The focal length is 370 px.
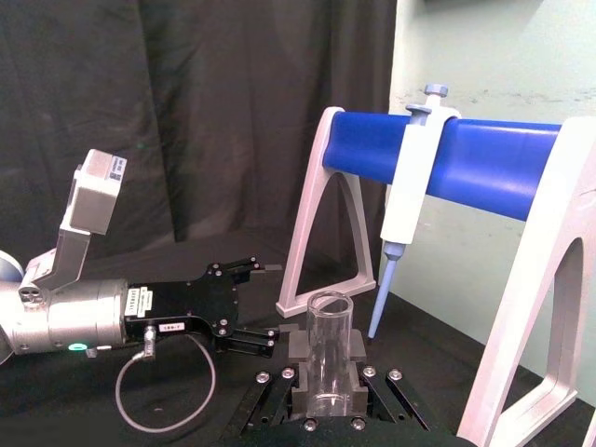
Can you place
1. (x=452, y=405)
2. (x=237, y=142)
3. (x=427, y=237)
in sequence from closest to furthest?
1. (x=452, y=405)
2. (x=237, y=142)
3. (x=427, y=237)

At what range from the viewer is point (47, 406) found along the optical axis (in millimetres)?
366

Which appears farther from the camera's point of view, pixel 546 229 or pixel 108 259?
pixel 108 259

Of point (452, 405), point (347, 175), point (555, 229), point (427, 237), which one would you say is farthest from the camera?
point (427, 237)

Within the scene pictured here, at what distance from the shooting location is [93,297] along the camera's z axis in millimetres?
301

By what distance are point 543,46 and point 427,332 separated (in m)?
0.50

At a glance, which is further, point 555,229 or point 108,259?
point 108,259

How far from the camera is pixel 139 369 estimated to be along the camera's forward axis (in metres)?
0.41

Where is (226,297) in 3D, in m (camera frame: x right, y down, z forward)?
(-0.067, 0.069, 0.347)

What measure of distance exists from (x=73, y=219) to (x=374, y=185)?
28.84 inches

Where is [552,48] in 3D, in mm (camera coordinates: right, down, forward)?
(409, -282, 583)

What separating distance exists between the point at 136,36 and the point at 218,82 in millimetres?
158

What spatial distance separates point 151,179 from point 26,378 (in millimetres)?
392

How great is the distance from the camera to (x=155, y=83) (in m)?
0.65

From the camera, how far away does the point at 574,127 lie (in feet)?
0.77

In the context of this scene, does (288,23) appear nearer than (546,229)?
No

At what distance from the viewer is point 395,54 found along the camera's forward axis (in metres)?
0.83

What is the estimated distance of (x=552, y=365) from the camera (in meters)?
0.35

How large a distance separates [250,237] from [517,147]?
0.59 metres

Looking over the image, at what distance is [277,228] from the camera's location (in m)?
0.84

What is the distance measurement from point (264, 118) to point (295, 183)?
0.541 feet

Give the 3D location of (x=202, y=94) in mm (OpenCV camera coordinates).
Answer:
(-181, -248, 699)

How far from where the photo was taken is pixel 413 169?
31.1 centimetres
